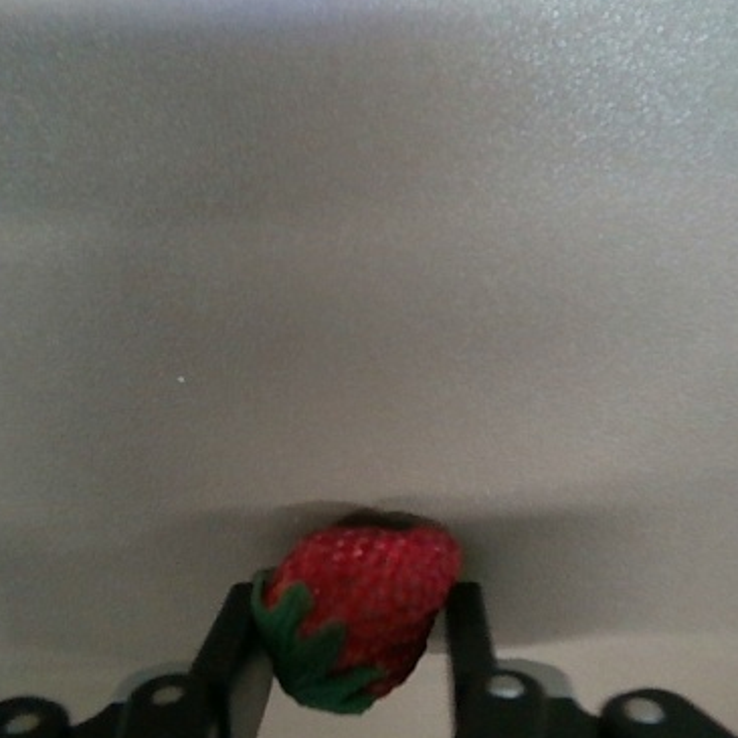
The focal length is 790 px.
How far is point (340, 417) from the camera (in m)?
0.14
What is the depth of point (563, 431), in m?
0.15
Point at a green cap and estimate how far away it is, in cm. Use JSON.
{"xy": [312, 664], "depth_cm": 13.6}
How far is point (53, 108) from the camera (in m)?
0.12
